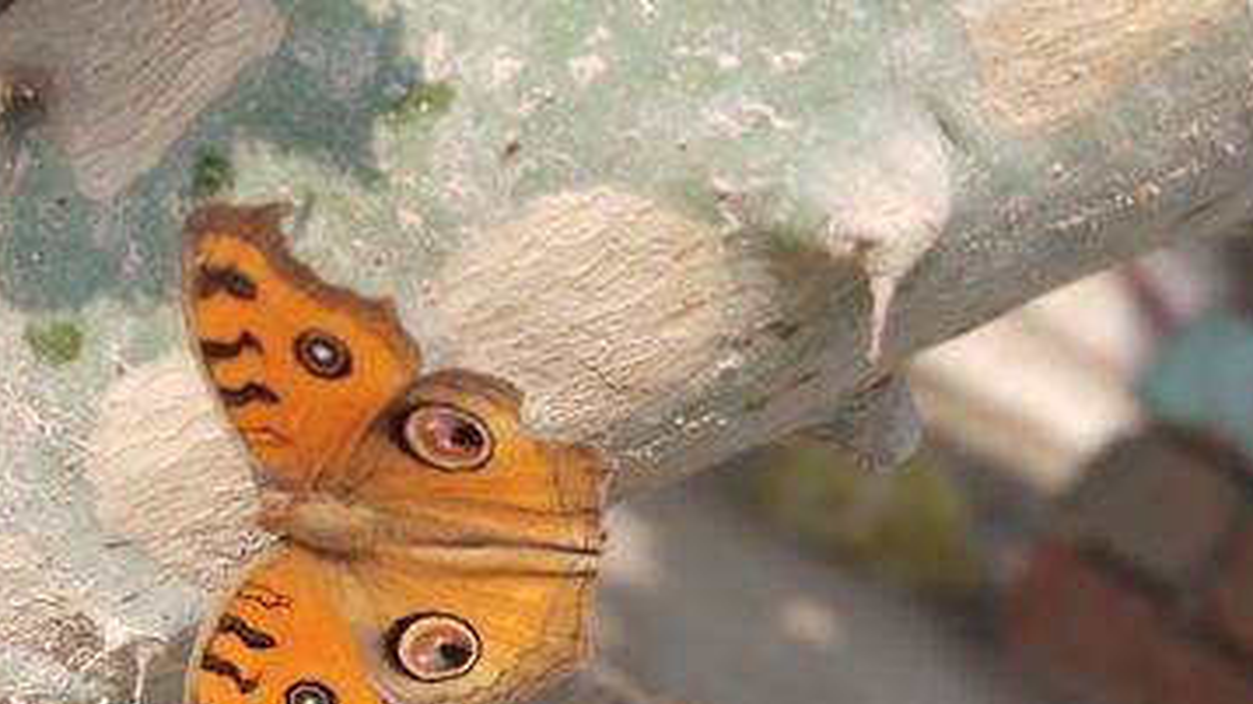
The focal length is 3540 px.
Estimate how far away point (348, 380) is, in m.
0.733
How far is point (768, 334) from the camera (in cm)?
76.0
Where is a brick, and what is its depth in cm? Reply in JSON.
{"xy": [1156, 509], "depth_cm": 206.6}
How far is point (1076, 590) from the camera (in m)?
2.113
